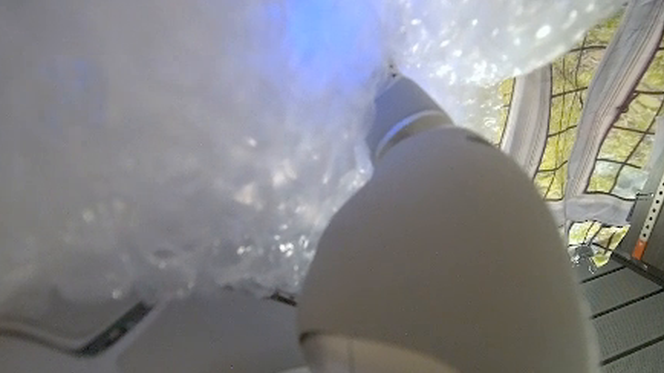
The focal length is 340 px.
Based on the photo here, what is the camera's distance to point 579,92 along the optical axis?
0.727 metres

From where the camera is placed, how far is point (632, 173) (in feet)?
2.828

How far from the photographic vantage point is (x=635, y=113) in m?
0.790

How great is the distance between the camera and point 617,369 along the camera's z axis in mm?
1428

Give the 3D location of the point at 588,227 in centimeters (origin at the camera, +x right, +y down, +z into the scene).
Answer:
(66.2, 10.2, 91.6)

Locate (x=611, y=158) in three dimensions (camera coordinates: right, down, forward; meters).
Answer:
(0.646, -0.056, 0.837)

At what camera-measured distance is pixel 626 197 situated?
895 millimetres

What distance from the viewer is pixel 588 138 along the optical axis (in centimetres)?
79.4

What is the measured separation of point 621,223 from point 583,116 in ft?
1.188

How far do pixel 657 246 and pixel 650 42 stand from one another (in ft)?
5.282

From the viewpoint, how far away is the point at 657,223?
1808mm

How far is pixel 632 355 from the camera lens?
1.478 metres

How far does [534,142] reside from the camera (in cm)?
71.6

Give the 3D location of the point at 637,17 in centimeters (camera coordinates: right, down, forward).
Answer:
(56.8, -28.8, 70.0)
